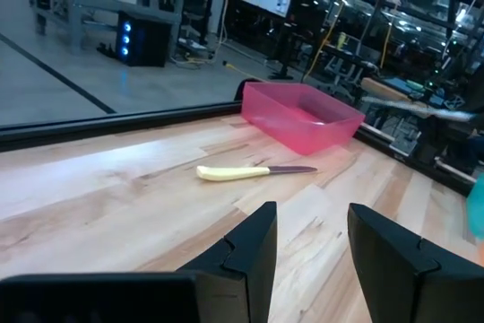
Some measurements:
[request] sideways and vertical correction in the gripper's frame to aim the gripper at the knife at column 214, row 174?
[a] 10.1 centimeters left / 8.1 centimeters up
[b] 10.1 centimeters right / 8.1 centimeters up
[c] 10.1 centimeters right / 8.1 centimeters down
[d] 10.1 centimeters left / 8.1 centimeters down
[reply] [d]
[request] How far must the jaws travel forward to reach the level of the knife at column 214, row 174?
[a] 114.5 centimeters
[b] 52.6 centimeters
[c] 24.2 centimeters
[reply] [c]
